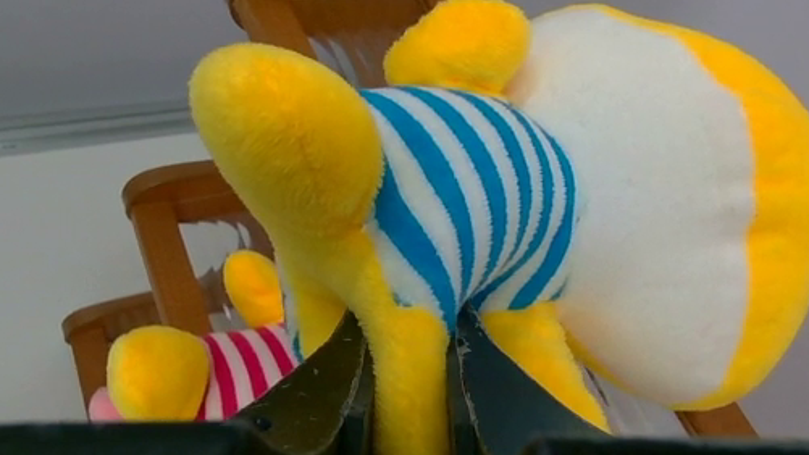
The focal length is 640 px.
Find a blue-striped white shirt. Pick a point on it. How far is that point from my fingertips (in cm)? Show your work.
Where the fingertips would meet: pixel (416, 304), depth ≈ 14.9 cm
Blue-striped white shirt: pixel (473, 217), depth ≈ 11.4 cm
Forward = object depth − fingertip depth = 11.4 − 14.9 = -3.5 cm
Right of the fingertips ≈ 1.1 cm
Down from the fingertips ≈ -2.0 cm
Distance = √(forward² + right² + down²) = √((-3.5)² + 1.1² + (-2.0)²) = 4.2 cm
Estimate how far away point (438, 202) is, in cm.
10.9
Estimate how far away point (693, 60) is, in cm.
15.5
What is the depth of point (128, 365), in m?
0.20
